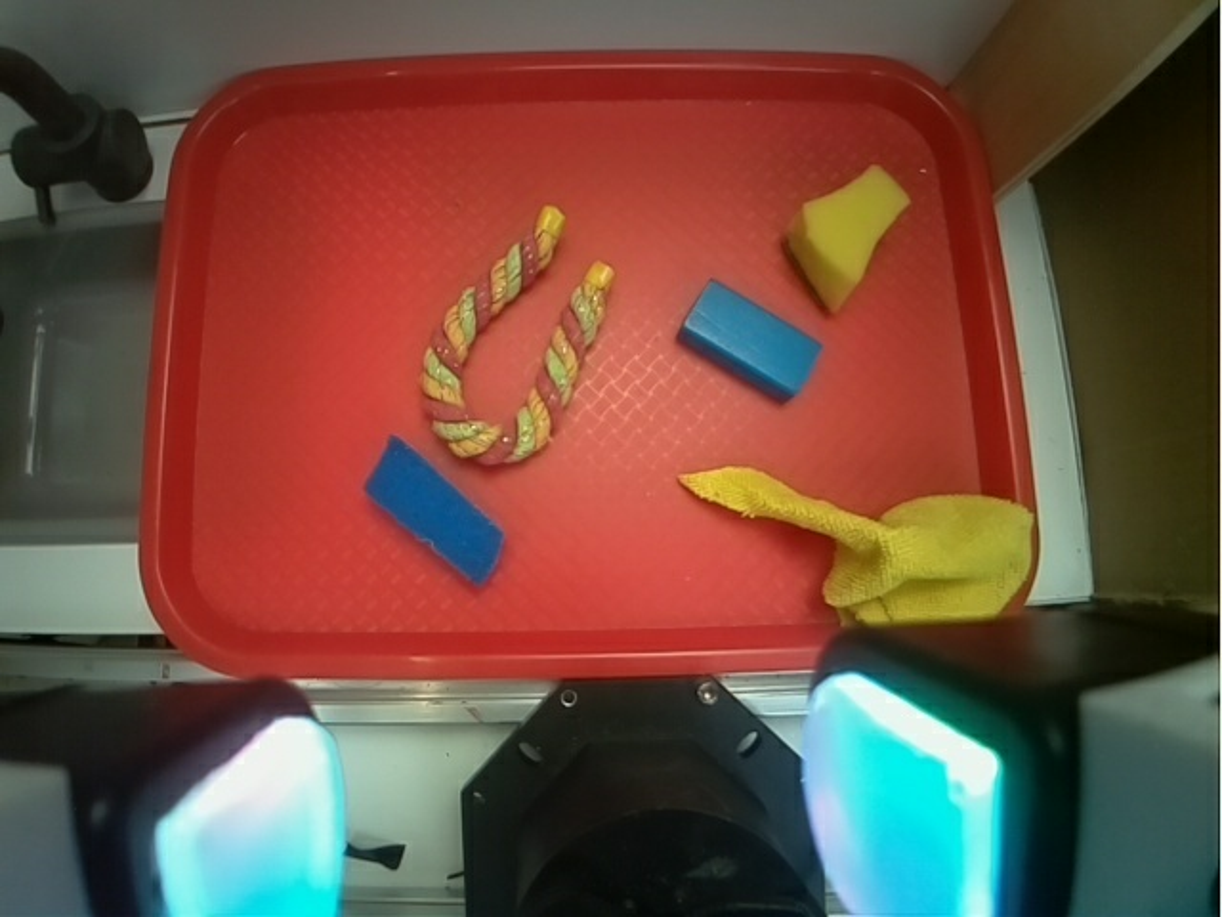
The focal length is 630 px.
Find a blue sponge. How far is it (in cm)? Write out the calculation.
Position in the image: (434, 509)
Edges: (378, 464), (497, 563)
Apparent size = √((497 − 378)² + (563 − 464)²) = 155 px
Actual size ≈ 6.6 cm
Distance = focal length × actual size / apparent size = 630 × 6.6 / 155 = 26.8 cm
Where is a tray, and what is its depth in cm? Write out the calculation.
Position in the image: (762, 153)
Edges: (153, 375), (1016, 356)
Apparent size = √((1016 − 153)² + (375 − 356)²) = 863 px
Actual size ≈ 39.3 cm
Distance = focal length × actual size / apparent size = 630 × 39.3 / 863 = 28.7 cm
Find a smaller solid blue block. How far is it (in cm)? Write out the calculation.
Position in the image: (749, 341)
Edges: (692, 307), (808, 377)
Apparent size = √((808 − 692)² + (377 − 307)²) = 135 px
Actual size ≈ 6.0 cm
Distance = focal length × actual size / apparent size = 630 × 6.0 / 135 = 28.0 cm
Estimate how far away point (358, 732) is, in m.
0.27
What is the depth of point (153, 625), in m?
0.28
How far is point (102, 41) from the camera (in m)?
0.27
